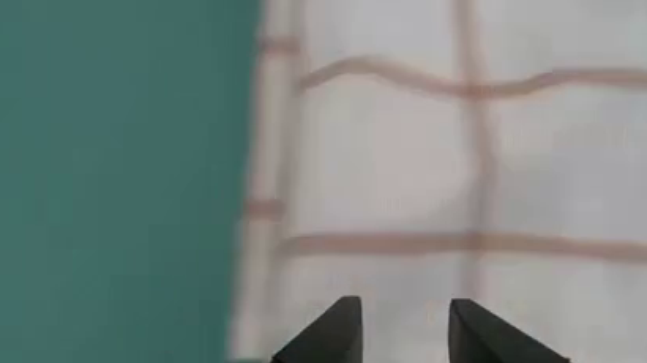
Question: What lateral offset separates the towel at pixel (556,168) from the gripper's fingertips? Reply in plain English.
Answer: 6.4 centimeters to the right to line up with the towel at pixel (556,168).

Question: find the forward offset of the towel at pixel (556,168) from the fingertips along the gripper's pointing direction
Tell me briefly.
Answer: 8.8 centimeters along the approach axis.

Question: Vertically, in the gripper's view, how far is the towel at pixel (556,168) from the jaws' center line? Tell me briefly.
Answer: Approximately 1.2 centimeters up.

